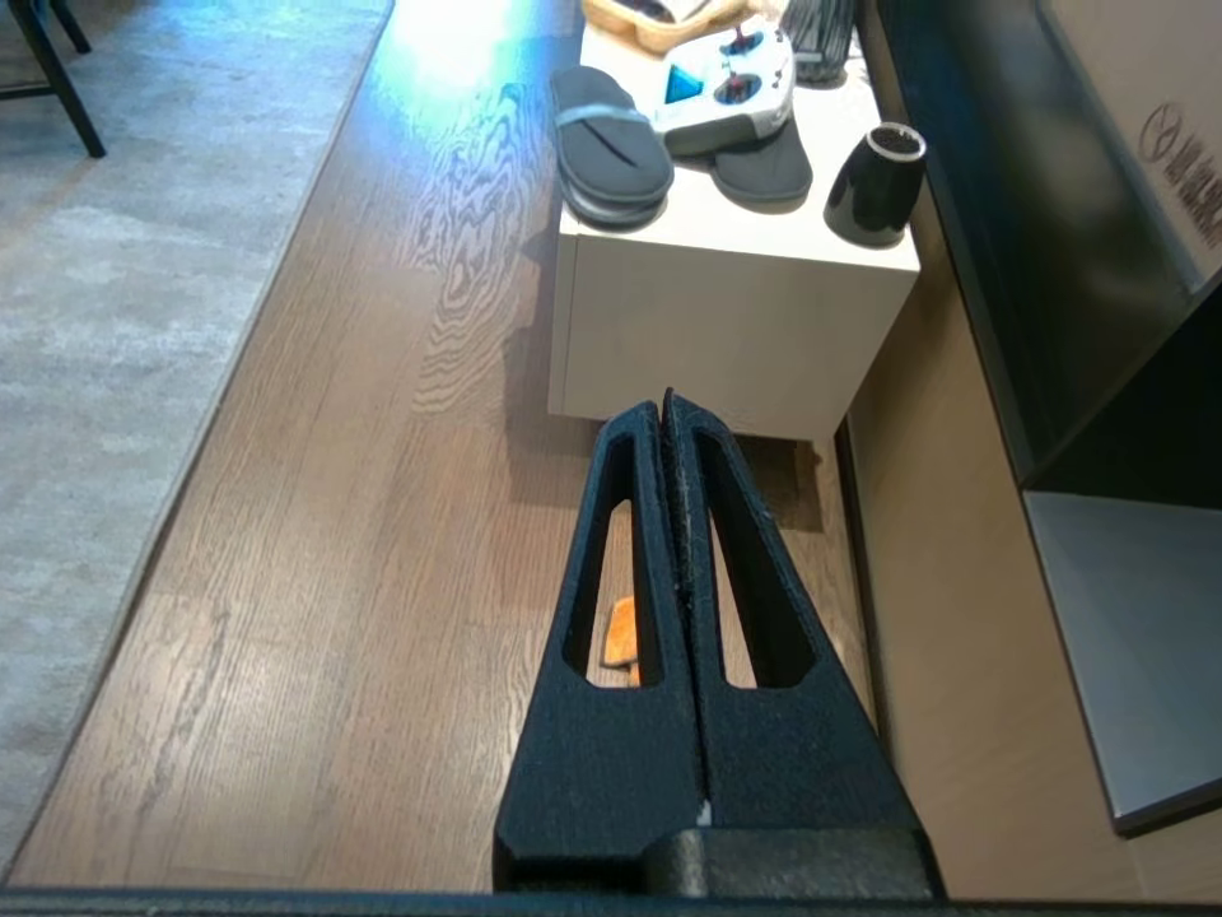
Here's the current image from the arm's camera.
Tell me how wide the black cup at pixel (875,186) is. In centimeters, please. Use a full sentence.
The true width of the black cup at pixel (875,186) is 9 centimeters.
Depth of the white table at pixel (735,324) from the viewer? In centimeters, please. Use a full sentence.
The estimated depth of the white table at pixel (735,324) from the camera is 94 centimeters.
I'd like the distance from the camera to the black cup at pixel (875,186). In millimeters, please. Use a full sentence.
From where the picture was taken, the black cup at pixel (875,186) is about 844 millimeters away.
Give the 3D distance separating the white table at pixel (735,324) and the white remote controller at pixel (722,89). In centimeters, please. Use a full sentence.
In the real scene, the white table at pixel (735,324) and the white remote controller at pixel (722,89) are separated by 26 centimeters, point to point.
